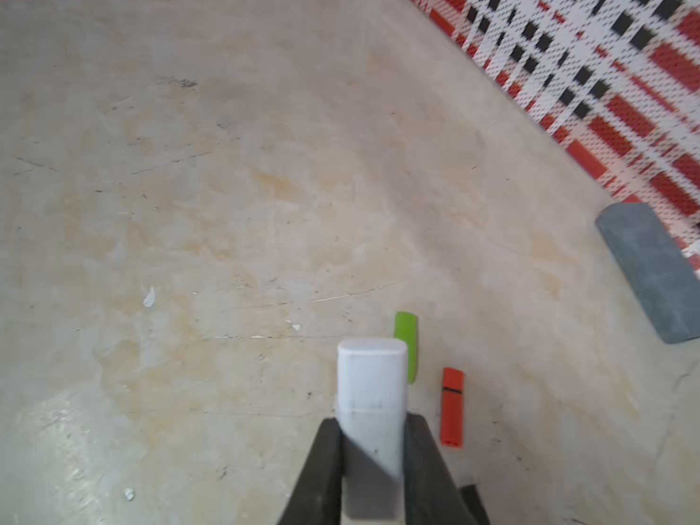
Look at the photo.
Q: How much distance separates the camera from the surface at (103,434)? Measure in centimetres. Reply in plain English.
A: Looks like 22.3 centimeters.
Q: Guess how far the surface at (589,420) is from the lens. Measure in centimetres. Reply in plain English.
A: Approximately 28.0 centimeters.
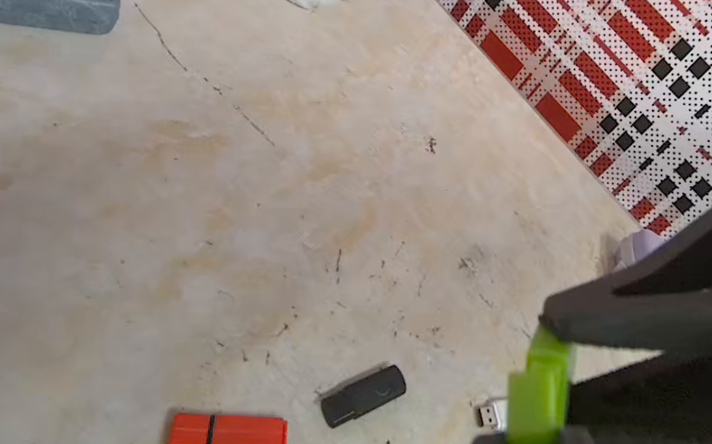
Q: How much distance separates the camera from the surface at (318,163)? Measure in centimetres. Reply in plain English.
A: Looks like 48.7 centimeters.
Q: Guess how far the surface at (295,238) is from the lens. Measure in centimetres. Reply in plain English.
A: Approximately 44.0 centimeters.
